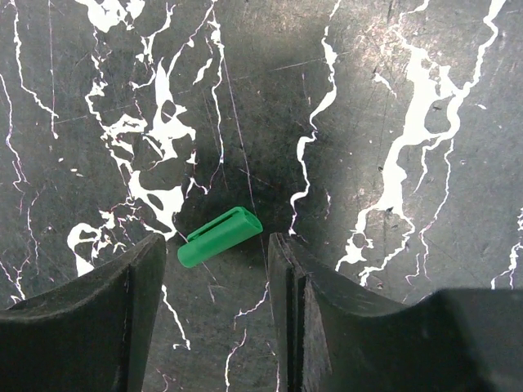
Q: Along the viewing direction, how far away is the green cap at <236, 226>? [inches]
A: 6.1 inches.
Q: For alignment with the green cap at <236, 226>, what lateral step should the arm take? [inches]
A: Right 0.3 inches.
